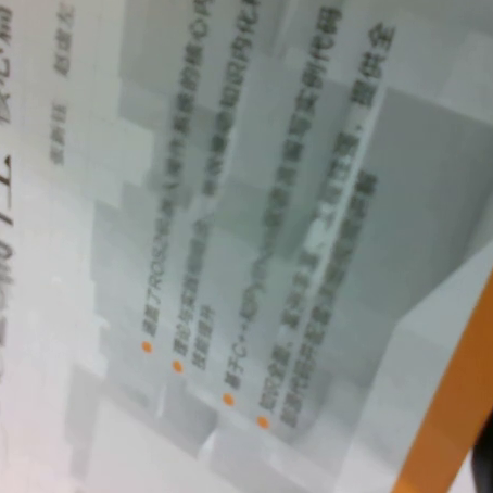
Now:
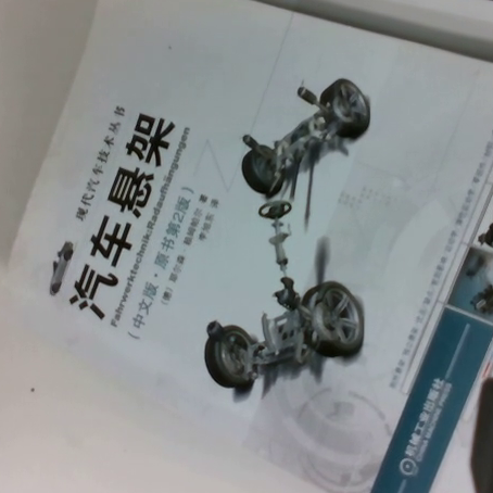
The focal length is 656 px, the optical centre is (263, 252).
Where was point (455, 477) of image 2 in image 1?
out of view
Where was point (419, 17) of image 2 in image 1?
out of view
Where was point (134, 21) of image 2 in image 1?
out of view
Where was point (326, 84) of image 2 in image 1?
out of view
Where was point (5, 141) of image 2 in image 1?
out of view
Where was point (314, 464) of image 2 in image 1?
out of view
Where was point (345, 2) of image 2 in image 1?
out of view
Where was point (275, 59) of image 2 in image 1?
out of view
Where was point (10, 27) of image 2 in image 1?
out of view
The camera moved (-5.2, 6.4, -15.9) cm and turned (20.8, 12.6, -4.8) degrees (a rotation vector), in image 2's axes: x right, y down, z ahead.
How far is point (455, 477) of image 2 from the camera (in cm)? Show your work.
In image 1: out of view, so can't triangulate
Depth ≈ 26.8 cm
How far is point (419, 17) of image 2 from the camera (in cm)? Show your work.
In image 1: out of view, so can't triangulate
Depth ≈ 28.9 cm
